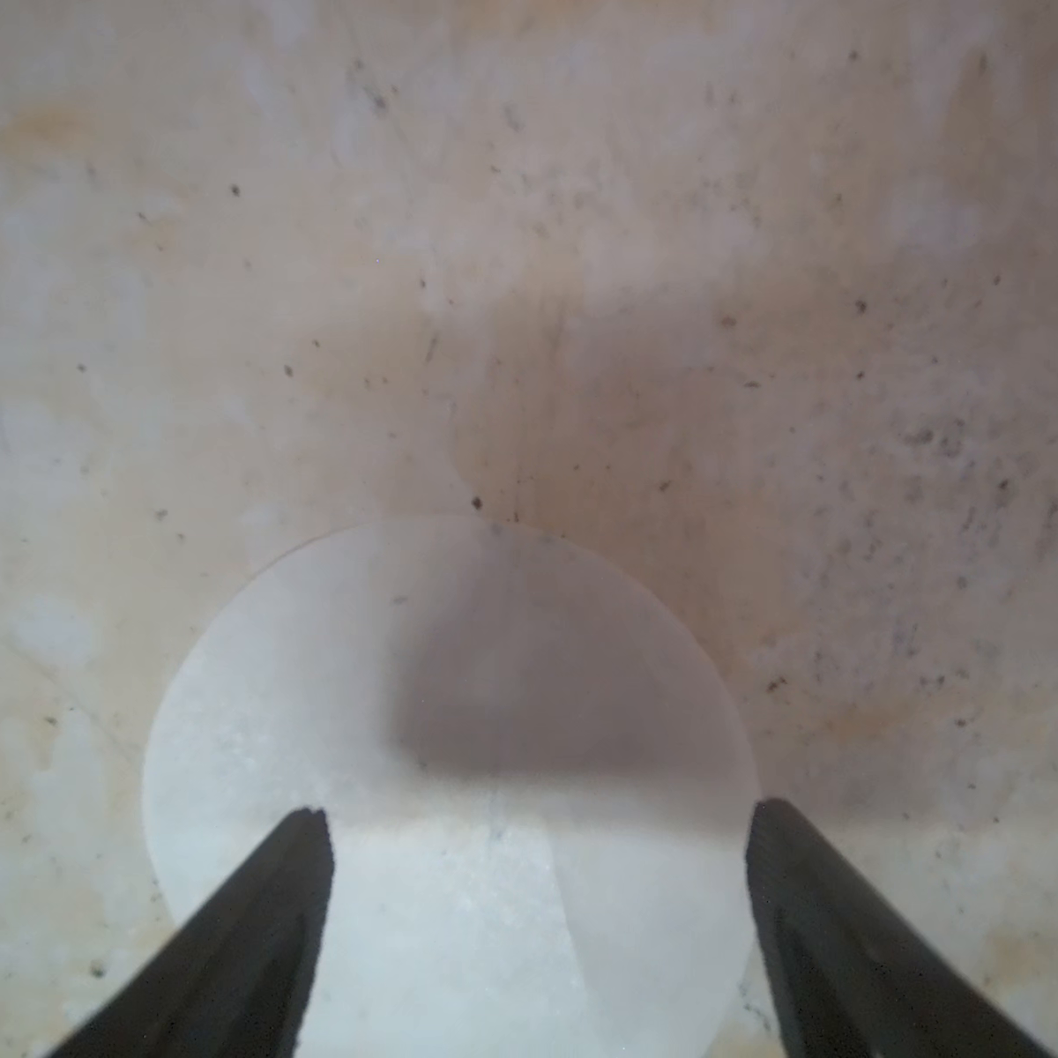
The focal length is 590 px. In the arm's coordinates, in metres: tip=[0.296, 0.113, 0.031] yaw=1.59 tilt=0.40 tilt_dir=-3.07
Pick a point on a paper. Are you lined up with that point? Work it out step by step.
Paper: pixel (450, 732)
Where the gripper would land: (539, 782)
Gap right in the image ≈ -0.018 m
Gap up in the image ≈ 0.009 m
Image right, in the arm's axes = (cos(yaw), sin(yaw)) = (cos(1.59), sin(1.59)) = (-0.019, 1.000)
Image up, in the arm's axes = (-sin(yaw), cos(yaw)) = (-1.000, -0.019)
Move = gap right × image right + gap up × image up = -0.018 × (-0.019, 1.000) + 0.009 × (-1.000, -0.019) = (-0.009, -0.018) m
Target = tip + move = (0.296, 0.113) + (-0.009, -0.018) = (0.287, 0.095) m
Distance to move = √((-0.009)² + (-0.018)²) = 0.02012 m
Lined up (within 0.02 m)? 0.02012 ≥ 0.02, so no
